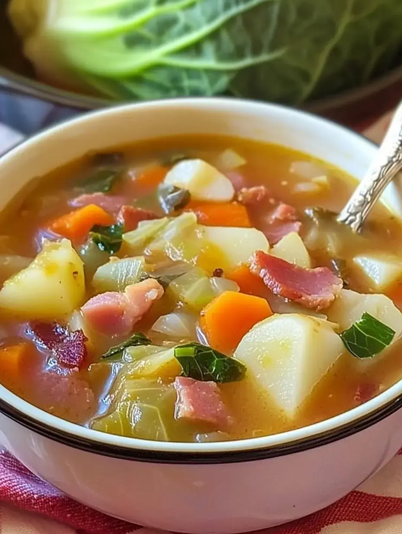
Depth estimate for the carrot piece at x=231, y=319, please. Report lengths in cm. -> 38.2cm
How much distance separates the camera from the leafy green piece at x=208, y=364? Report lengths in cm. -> 36.3cm
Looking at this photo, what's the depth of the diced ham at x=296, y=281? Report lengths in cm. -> 39.7cm
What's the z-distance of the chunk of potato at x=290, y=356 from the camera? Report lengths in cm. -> 36.3cm
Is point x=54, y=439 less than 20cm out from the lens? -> no
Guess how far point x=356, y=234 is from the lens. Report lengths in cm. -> 43.0cm
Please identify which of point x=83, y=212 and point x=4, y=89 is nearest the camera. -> point x=83, y=212
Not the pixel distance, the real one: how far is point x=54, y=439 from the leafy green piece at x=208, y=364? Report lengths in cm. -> 5.8cm
